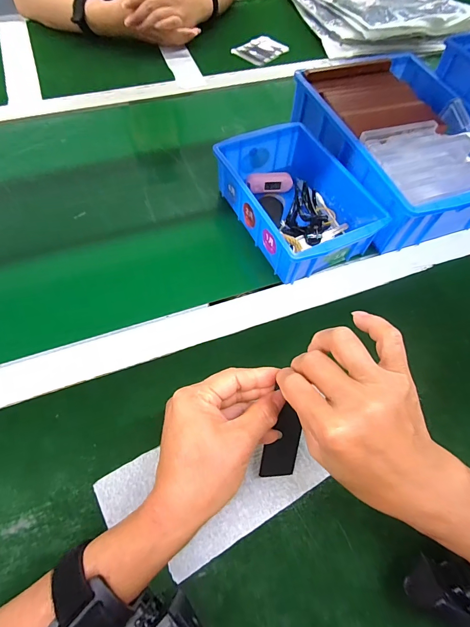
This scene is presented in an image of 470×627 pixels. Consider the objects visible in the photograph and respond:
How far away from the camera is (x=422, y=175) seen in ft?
1.30

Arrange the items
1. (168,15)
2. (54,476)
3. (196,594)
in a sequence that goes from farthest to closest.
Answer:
(168,15), (54,476), (196,594)

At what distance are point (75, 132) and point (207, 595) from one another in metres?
0.58

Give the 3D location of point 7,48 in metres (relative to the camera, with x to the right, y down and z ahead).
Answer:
(-0.401, -0.467, 0.599)

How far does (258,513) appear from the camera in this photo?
28.4 cm

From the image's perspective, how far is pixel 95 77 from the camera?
0.58 metres

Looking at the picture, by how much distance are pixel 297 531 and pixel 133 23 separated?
0.78 meters

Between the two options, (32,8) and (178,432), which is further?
(32,8)

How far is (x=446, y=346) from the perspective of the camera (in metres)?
0.37

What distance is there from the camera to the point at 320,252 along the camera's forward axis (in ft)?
1.15

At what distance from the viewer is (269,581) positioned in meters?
0.26

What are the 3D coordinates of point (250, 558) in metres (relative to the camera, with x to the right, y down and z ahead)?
(0.012, 0.194, 0.269)

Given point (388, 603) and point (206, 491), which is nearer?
point (206, 491)

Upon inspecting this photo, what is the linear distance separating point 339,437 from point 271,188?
352mm

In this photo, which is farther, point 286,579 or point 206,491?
point 286,579

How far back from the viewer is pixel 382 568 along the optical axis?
0.27 meters

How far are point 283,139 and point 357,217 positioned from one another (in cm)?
14.9

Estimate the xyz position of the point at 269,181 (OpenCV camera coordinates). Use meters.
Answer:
(0.046, -0.175, 0.449)

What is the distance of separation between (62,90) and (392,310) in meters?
0.61

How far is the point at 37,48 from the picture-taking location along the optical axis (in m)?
0.61

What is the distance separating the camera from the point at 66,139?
49.6 centimetres

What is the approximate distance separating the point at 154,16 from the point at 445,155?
0.53m

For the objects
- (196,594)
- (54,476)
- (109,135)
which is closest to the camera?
(196,594)
